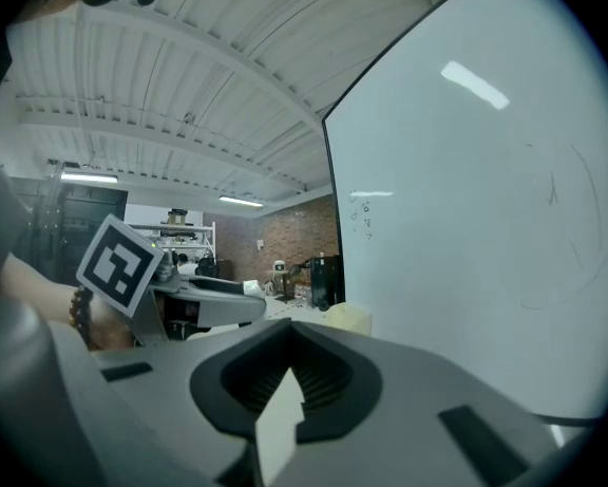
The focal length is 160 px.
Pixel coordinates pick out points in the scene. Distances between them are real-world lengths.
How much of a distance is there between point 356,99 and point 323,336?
63.4 centimetres

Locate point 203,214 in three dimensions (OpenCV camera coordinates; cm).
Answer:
(-325.3, -91.3, 454.5)

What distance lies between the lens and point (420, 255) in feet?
0.993

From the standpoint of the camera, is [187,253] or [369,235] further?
[187,253]

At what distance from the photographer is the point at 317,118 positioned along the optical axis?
69.68 inches

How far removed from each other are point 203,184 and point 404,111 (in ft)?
13.470

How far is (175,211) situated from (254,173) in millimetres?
1918

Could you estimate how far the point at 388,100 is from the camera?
1.012ft

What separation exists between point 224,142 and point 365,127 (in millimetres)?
2483

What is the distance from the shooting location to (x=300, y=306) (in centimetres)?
328.0

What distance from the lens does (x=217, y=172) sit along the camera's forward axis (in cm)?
287.2

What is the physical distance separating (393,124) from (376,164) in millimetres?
114

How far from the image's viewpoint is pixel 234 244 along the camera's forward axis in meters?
4.950

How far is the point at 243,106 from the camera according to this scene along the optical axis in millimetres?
1454

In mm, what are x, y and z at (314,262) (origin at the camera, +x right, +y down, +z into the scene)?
(206, 389, 3234)

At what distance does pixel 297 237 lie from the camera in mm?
3929

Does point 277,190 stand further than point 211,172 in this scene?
Yes

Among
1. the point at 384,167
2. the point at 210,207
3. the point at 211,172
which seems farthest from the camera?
the point at 210,207

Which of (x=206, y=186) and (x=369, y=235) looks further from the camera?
(x=206, y=186)

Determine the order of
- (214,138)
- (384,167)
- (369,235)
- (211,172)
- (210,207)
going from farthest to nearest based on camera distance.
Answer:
1. (210,207)
2. (211,172)
3. (214,138)
4. (369,235)
5. (384,167)

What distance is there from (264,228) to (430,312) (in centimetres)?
450.0

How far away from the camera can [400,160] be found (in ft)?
1.056

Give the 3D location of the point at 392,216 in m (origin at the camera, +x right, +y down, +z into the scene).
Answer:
(0.216, -0.066, 0.361)
